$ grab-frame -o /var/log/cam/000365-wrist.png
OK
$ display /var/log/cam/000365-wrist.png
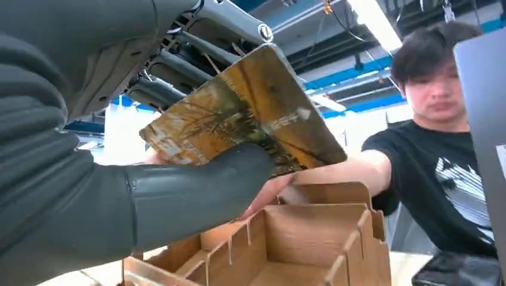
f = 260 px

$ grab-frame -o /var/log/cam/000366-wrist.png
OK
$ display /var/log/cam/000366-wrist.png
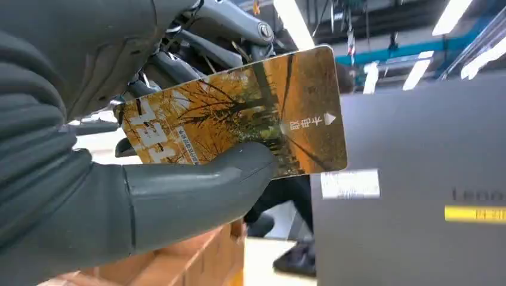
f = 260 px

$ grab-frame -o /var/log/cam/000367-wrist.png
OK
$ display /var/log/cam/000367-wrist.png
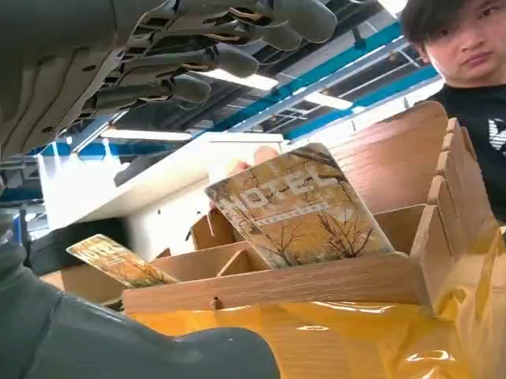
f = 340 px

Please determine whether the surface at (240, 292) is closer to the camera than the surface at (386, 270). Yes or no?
no
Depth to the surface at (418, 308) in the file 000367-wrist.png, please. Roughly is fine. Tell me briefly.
123 mm, roughly.
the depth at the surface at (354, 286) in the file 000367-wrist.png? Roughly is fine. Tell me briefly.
Roughly 138 mm from the viewpoint.
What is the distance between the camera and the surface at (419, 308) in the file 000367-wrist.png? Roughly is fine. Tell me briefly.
Close to 123 mm.
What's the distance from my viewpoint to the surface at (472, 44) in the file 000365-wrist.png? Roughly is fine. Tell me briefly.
Looks like 191 mm.
